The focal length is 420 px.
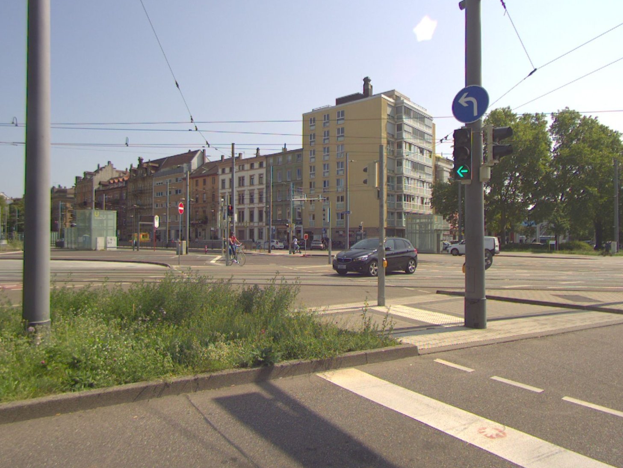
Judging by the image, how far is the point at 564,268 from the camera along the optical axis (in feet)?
68.5

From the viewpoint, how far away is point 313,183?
7277cm

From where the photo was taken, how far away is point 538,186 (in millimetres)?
59954

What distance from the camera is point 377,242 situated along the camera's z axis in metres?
9.65

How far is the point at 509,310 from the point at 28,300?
8070 mm

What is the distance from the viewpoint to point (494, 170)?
6041cm

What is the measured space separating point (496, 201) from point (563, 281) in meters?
50.8

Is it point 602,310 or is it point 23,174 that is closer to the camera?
point 23,174

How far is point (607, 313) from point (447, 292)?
11.9 feet

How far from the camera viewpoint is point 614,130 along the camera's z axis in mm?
70947

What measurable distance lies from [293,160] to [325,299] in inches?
2652

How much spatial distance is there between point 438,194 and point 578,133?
66.4 ft

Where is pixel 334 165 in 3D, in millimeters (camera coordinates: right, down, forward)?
(3750, -10838, 70286)

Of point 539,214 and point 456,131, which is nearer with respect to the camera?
point 456,131

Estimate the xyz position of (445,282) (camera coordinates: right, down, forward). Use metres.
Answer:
(4.28, 1.49, 13.81)

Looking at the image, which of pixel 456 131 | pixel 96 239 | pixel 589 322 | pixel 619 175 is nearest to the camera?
pixel 456 131

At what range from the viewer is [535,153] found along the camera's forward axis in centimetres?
5621

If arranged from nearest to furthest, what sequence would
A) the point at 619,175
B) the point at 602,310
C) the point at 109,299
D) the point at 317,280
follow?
the point at 109,299 < the point at 602,310 < the point at 317,280 < the point at 619,175

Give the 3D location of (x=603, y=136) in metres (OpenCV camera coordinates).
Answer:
(42.27, -13.66, 64.12)

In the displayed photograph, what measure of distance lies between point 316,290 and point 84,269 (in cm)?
1107

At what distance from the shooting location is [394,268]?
1955 cm

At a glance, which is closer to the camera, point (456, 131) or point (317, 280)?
point (456, 131)

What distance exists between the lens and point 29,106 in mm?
4717
